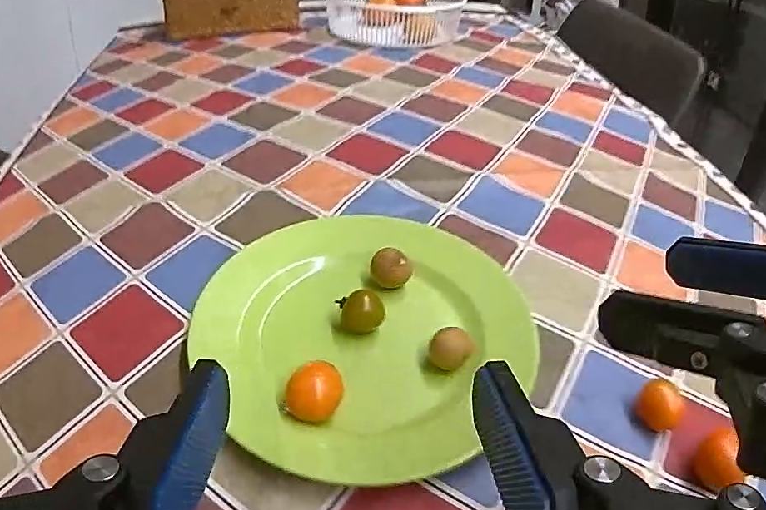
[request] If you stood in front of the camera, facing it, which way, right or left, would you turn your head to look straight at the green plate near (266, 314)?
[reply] right
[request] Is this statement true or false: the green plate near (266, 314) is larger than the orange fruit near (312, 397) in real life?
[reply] true
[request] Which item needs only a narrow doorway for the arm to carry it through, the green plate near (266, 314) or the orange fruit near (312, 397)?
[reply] the orange fruit
